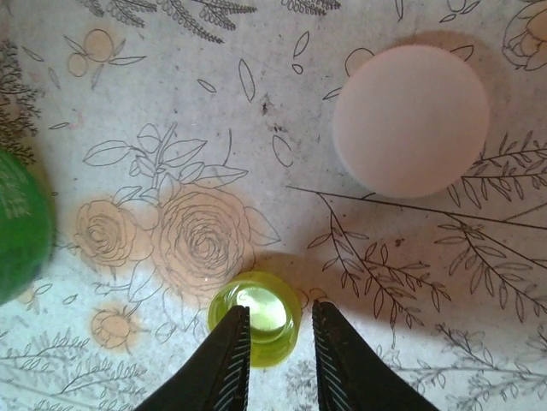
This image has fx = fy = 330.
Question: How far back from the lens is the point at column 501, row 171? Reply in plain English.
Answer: The point at column 501, row 171 sits about 3.6in away.

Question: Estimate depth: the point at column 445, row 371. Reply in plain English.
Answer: Roughly 4.2in.

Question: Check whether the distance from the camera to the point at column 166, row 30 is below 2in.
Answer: No

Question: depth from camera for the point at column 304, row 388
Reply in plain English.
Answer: That's 4.7in.

